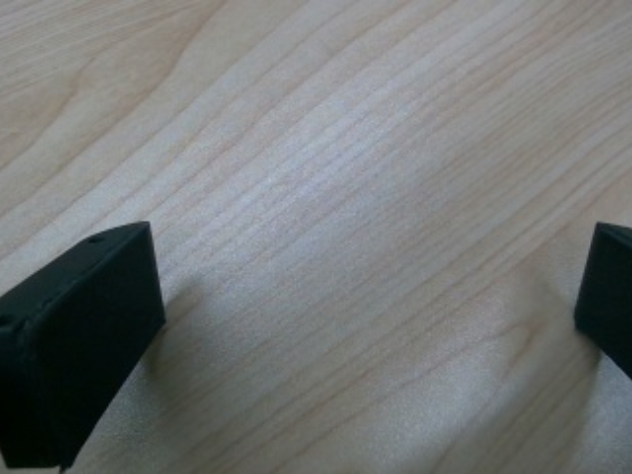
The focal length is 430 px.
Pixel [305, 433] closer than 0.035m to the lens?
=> no
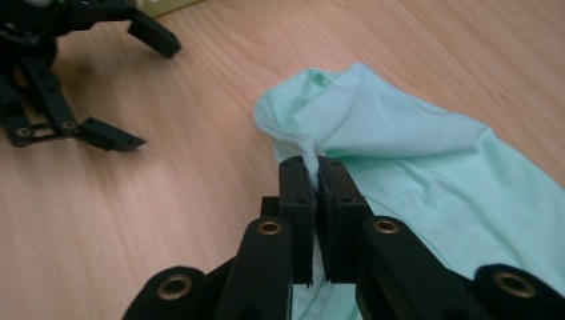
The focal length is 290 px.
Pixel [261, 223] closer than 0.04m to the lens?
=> no
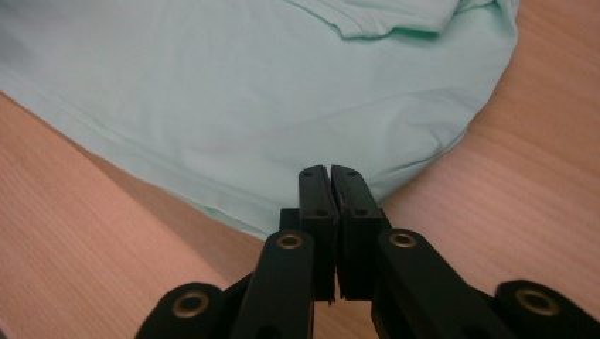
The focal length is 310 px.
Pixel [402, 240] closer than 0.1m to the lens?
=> yes
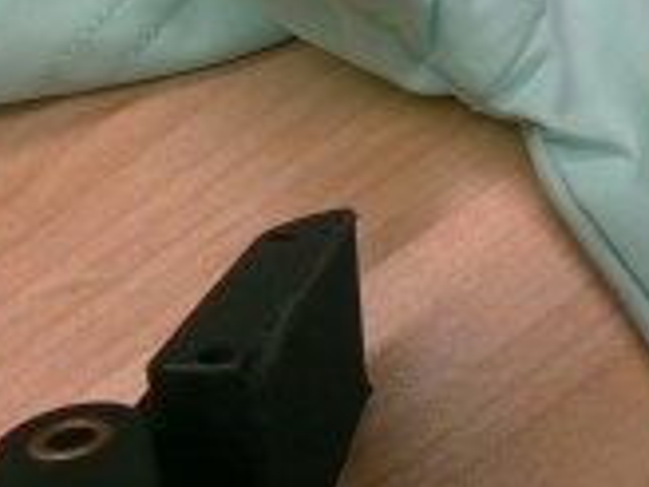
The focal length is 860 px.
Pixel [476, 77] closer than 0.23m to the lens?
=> yes
